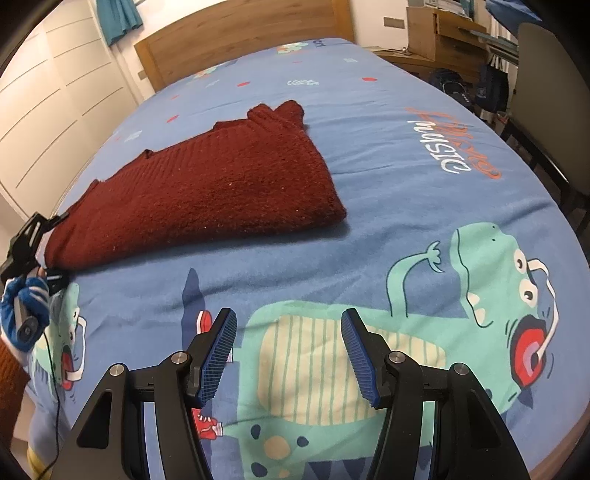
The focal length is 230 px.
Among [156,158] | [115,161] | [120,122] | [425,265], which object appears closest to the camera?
[425,265]

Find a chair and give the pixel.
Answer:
(546, 96)

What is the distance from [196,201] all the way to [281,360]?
6.07 inches

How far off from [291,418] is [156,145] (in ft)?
1.86

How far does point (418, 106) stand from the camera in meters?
0.32

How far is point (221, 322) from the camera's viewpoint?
0.10m

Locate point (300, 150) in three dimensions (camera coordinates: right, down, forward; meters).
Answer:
(0.009, -0.099, 0.207)

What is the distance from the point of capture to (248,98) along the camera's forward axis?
1.523 feet

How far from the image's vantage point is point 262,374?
0.14 m

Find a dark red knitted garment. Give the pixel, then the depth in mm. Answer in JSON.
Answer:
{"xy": [218, 188], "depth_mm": 197}

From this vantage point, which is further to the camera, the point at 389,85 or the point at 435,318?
the point at 389,85

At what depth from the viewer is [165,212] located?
0.641 feet

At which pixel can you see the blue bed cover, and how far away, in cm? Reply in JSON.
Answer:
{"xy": [387, 192], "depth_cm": 20.9}

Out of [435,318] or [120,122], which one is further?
[120,122]

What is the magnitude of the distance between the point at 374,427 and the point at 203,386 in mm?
122

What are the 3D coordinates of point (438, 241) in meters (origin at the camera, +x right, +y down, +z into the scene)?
(0.127, -0.009, 0.166)

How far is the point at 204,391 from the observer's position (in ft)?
0.21

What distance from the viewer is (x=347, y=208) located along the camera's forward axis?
0.679ft

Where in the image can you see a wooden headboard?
(236,41)

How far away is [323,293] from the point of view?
0.17 m

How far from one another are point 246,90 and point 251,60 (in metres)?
0.74
